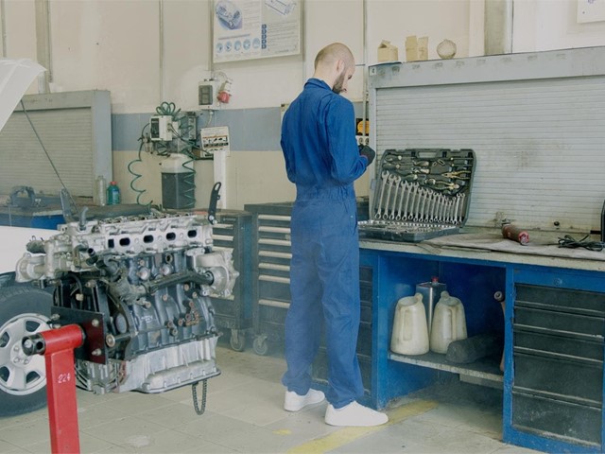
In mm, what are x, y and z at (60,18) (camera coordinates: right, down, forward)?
(-2019, -1736, 6668)

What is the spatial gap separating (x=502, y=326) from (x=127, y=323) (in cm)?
213

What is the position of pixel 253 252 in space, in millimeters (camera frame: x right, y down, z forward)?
(-292, 150, 4809)

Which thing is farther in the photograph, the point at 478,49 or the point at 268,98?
the point at 268,98

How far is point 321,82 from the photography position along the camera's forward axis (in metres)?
3.62

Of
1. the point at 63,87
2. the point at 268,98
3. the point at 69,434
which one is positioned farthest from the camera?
the point at 63,87

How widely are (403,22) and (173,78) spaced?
6.59ft

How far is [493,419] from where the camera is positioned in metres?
3.72

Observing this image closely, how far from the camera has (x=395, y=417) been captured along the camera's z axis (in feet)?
12.2

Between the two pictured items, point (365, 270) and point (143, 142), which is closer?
point (365, 270)

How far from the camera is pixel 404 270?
3.87 metres

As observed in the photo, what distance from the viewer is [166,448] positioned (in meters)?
3.37

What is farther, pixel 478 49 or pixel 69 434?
pixel 478 49

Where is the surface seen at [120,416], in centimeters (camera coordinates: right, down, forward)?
(-86, 90, 379)

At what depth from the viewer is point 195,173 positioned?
5.72m

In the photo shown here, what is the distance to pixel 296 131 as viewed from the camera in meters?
3.60

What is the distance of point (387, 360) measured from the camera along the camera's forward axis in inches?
149

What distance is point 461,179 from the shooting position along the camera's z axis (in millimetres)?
3975

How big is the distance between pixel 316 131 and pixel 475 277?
1203 millimetres

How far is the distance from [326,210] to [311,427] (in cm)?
98

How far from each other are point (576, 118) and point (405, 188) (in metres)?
0.91

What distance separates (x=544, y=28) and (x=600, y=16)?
28 cm

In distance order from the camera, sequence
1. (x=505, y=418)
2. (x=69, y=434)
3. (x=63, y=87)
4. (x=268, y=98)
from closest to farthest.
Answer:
(x=69, y=434)
(x=505, y=418)
(x=268, y=98)
(x=63, y=87)
